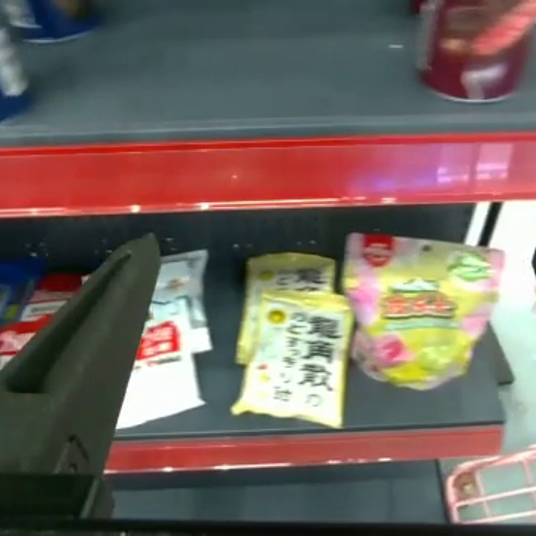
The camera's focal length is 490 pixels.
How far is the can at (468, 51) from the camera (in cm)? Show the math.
Actual size ~ 6.4 cm
Edges: (420, 51), (529, 51)
Size in the image = 529 - 420 = 109 px
Depth = focal length * actual size / size in the image = 490 * 6.4 / 109 = 28.8 cm
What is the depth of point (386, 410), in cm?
61.7
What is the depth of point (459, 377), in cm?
64.0
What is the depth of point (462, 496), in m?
0.938
